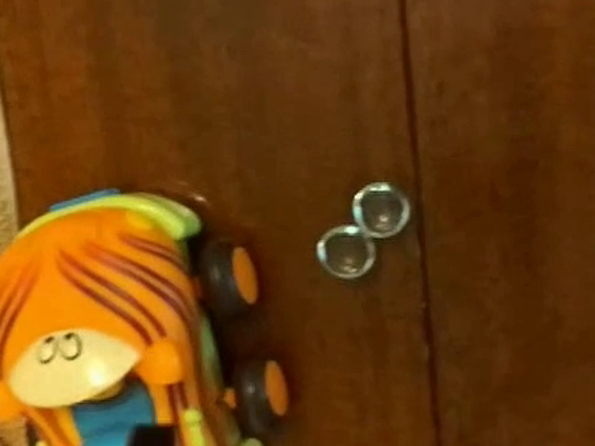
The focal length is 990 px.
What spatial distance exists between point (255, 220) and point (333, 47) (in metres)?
0.065

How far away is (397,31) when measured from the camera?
334 mm

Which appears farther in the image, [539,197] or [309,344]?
[309,344]

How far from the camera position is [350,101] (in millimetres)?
341

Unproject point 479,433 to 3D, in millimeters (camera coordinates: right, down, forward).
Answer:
(65, 75, 350)

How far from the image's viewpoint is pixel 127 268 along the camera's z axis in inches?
12.19

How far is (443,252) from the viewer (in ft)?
1.123

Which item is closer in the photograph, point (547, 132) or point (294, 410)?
point (547, 132)

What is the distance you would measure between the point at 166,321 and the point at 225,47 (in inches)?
3.93

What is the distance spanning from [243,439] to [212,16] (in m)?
0.148

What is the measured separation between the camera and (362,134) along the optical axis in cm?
34.1

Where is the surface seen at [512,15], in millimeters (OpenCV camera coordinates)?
(68, -65, 325)

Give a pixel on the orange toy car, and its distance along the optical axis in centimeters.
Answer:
(92,305), 30.9 centimeters

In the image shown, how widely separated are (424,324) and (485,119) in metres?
0.073

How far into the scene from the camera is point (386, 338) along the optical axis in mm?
351

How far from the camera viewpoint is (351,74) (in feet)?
1.112

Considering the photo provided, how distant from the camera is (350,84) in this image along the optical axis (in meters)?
0.340
